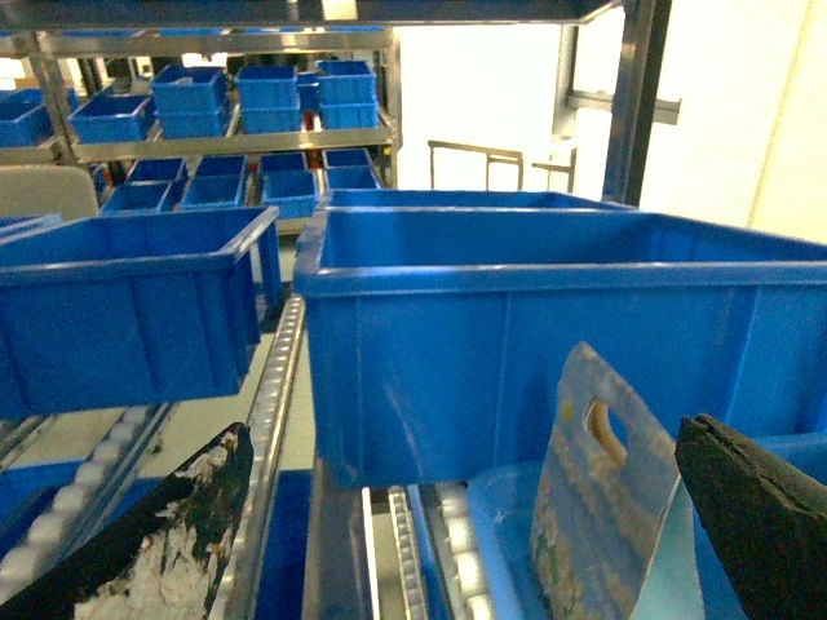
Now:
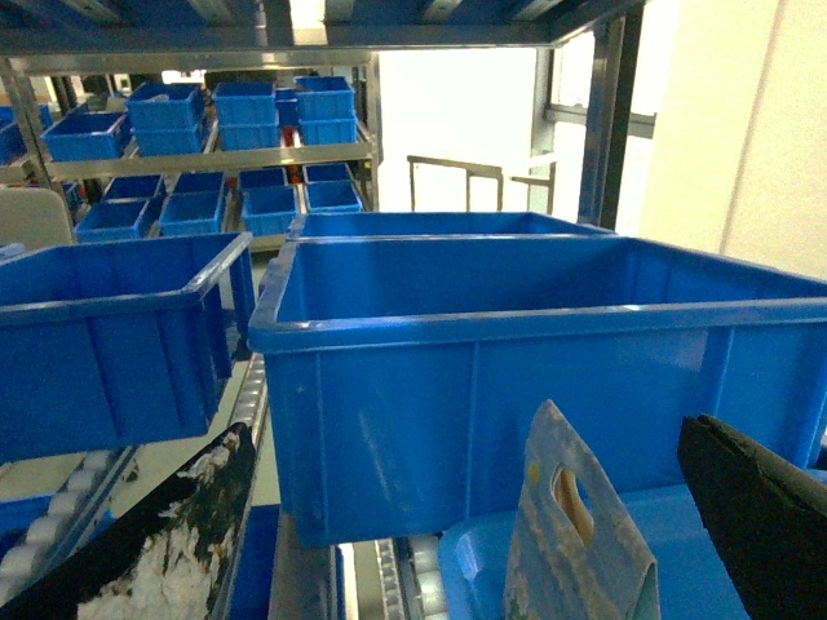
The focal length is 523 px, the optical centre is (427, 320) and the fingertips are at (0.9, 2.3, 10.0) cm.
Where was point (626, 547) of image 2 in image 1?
[661, 458]
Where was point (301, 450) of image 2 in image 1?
[340, 393]
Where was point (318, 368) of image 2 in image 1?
[358, 313]
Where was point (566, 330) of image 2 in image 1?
[597, 283]
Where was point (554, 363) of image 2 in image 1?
[584, 316]
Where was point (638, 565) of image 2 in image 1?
[673, 470]
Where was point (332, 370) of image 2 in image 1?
[371, 315]
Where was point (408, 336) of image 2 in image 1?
[444, 284]
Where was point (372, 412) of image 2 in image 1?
[408, 357]
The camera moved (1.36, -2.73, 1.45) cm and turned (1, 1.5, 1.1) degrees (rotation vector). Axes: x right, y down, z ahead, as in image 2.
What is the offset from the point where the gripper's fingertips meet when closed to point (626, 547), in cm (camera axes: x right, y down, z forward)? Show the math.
Match in image 1: (661, 458)
Lens distortion: small
Without the rotation = (661, 458) rotated by (-1, -1.5, -1.1) degrees = (648, 462)
Shift in y = 462 - 547 = -85 px
Pixels from centre = 462 - 320 = 142 px
Depth = (focal length * move down - pixels from centre * move ahead) / shift = (523 * (-2.73) - 142 * 1.45) / (-85) = (-1427.79 - 205.9) / (-85) = -1633.69 / (-85) = 19.2 cm
Right of the camera = (x - centre x) * depth / focal length = (626 - 427) * 19.2 / 523 = 7.3 cm
Down from the camera = (y - centre y) * depth / focal length = (547 - 320) * 19.2 / 523 = 8.3 cm
From the fingertips = (right, down, depth) - fingertips = (7.3, 8.3, 19.2) - (0.9, 2.3, 10.0) = (6.4, 6.0, 9.2) cm
Between the fingers? no
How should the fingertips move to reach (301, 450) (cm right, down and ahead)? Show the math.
Match in image 1: (340, 393)
Lens distortion: small
Without the rotation = (340, 393) rotated by (-1, -1.5, -1.1) degrees = (327, 404)
Shift in y = 404 - 450 = -46 px
Pixels from centre = 404 - 320 = 84 px
Depth = (focal length * move down - pixels from centre * move ahead) / shift = (523 * (-2.73) - 84 * 1.45) / (-46) = (-1427.79 - 121.8) / (-46) = -1549.59 / (-46) = 33.7 cm
Right of the camera = (x - centre x) * depth / focal length = (301 - 427) * 33.7 / 523 = -8.1 cm
Down from the camera = (y - centre y) * depth / focal length = (450 - 320) * 33.7 / 523 = 8.4 cm
From the fingertips = (right, down, depth) - fingertips = (-8.1, 8.4, 33.7) - (0.9, 2.3, 10.0) = (-9.0, 6.1, 23.7) cm
Between the fingers? no
